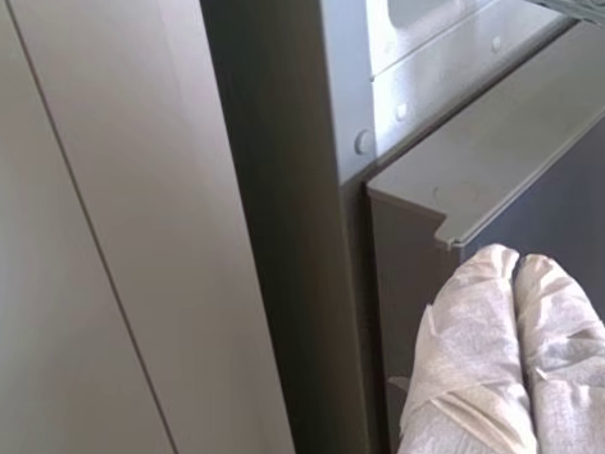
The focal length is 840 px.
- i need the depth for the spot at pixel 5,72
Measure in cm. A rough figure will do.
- 25 cm
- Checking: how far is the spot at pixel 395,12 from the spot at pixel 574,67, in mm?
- 111 mm
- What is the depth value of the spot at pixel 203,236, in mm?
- 310 mm
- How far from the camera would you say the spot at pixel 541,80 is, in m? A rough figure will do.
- 0.42 m
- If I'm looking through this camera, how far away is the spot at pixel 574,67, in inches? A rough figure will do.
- 17 in
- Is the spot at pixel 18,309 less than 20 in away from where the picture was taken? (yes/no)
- yes
